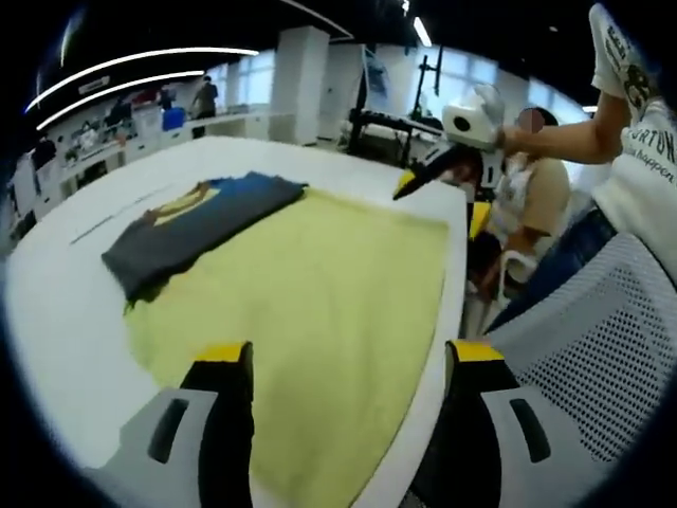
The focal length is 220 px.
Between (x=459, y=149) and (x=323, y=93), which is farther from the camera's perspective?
(x=323, y=93)

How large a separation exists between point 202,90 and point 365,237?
4.233 metres

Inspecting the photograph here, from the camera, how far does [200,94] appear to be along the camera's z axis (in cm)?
247.3

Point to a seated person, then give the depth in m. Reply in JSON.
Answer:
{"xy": [524, 185], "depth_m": 0.614}

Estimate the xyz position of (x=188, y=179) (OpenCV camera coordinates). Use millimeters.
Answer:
(-364, -161, 401)

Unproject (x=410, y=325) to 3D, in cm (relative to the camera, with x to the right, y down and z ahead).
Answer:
(5.4, 6.5, 18.0)

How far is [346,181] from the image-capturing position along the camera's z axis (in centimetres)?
44.8

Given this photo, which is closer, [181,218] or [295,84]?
[181,218]

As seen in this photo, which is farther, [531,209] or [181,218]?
[531,209]

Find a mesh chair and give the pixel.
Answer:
[592, 349]

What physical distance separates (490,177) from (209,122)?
294.0cm

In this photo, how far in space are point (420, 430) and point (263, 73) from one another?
5.380 metres

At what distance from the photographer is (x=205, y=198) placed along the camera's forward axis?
32.0 centimetres

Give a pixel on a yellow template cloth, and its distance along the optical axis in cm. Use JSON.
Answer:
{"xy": [317, 275], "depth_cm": 21.6}

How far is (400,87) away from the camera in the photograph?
11.120 ft

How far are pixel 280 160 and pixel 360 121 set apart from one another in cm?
38.4

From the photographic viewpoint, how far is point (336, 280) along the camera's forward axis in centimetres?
21.4

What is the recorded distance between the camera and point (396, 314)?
188 mm

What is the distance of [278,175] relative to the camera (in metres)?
0.441

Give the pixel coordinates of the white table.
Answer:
[58,318]

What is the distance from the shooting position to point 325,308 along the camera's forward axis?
0.609 feet
